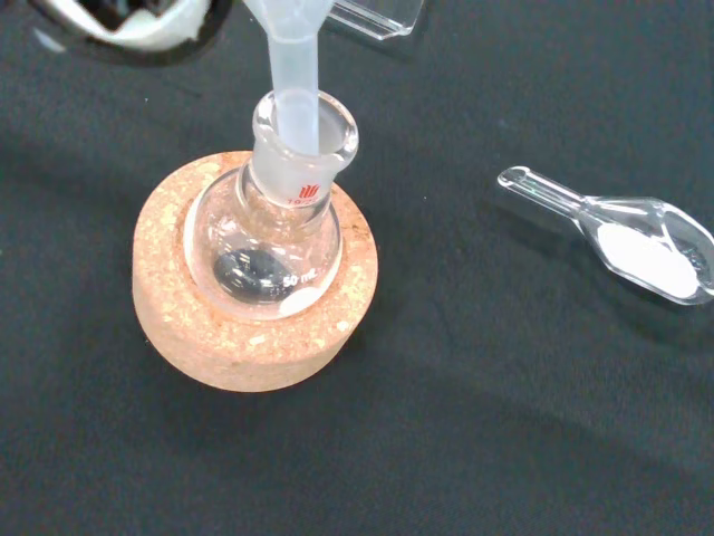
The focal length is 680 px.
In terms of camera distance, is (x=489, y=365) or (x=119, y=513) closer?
(x=119, y=513)

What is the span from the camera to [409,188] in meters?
0.289

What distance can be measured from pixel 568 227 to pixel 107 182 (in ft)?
0.633

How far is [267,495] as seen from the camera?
21.3 centimetres

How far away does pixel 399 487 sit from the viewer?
0.227m

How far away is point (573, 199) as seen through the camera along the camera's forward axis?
29.0 cm

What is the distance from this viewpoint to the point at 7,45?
264 mm

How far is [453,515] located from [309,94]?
5.77 inches

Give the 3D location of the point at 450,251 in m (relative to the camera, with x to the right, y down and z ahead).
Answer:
(0.037, -0.007, 0.279)

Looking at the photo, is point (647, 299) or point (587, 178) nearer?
point (647, 299)

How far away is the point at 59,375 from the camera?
0.212m

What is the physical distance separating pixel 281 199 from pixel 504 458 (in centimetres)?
12.9

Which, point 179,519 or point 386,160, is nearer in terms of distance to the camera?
point 179,519

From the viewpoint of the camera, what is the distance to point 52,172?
244mm

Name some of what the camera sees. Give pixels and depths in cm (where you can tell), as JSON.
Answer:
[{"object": "flask", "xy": [270, 229], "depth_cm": 19.1}, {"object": "glass scoop", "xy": [625, 233]}]

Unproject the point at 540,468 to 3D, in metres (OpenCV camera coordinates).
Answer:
(0.064, 0.071, 0.245)

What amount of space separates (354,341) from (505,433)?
0.064 m

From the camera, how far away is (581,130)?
33.9cm
